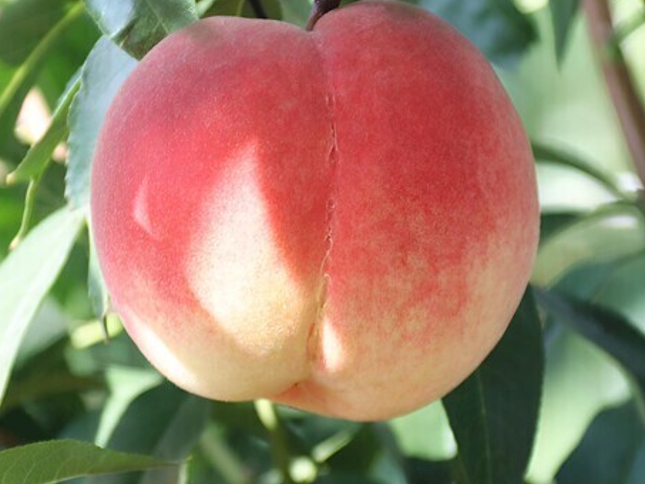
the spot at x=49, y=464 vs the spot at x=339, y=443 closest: spot at x=49, y=464
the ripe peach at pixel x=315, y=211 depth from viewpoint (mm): 358
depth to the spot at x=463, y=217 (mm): 357
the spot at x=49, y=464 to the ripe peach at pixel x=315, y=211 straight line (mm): 65
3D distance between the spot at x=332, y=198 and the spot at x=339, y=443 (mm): 189
